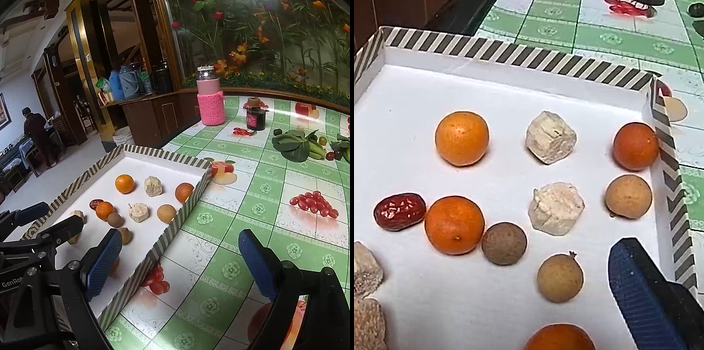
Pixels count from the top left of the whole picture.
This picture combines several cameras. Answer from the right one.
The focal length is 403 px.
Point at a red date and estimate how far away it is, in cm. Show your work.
Position in the image: (400, 211)
Edges: (375, 220), (425, 203)
Size in the image = sqrt((425 - 375)**2 + (220 - 203)**2) = 53 px
Real size ~ 2.9 cm
Distance from the camera = focal length * real size / size in the image = 403 * 2.9 / 53 = 22.1 cm
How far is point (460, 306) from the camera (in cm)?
18.7
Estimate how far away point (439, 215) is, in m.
0.20
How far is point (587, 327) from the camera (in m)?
0.18
